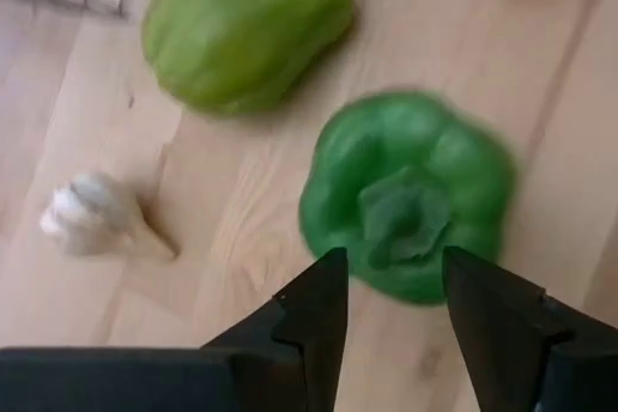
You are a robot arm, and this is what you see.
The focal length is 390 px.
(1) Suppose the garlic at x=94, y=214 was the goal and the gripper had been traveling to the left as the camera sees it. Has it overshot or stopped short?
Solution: Stopped short.
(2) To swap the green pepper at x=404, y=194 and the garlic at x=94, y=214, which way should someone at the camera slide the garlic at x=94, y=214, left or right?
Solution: Right.
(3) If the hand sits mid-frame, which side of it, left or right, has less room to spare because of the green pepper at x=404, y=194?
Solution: Right.
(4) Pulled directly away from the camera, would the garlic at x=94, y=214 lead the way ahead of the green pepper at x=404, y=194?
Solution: Yes.
